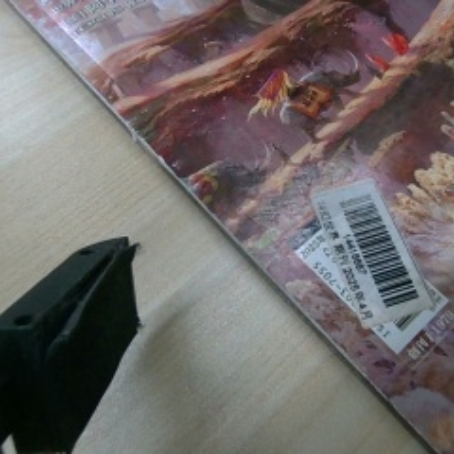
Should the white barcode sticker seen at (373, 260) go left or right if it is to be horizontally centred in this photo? left
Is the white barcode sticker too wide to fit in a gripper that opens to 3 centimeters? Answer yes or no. no
